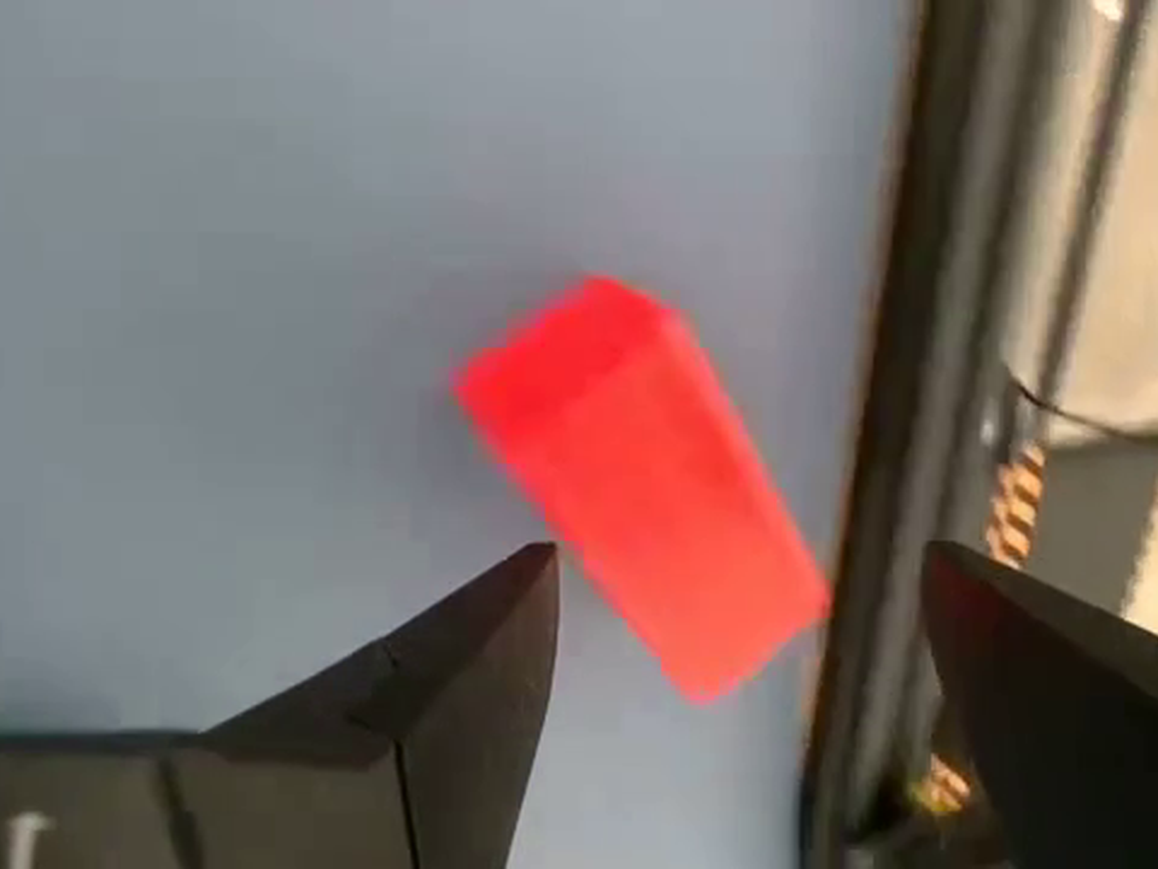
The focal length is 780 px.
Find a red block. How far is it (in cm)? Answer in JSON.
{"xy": [642, 483], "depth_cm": 10.2}
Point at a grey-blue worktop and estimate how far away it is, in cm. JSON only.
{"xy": [206, 266], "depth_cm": 9.4}
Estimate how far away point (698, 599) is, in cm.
11.1
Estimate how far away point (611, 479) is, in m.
0.100
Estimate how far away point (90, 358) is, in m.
0.092
